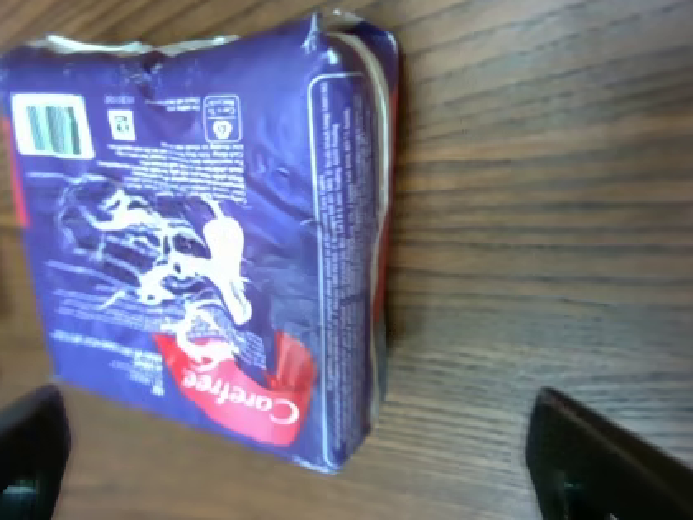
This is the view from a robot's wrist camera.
The in-plane displacement between the gripper axis and the purple packet at pixel (203,147) amounts to 2.5 cm to the left and 2.9 cm up.
The barcode label at pixel (53,132) lies roughly 12.2 cm from the fingertips.
Depth-wise, along the approach, the purple packet at pixel (203,147) lies in front of the fingers by 6.6 cm.
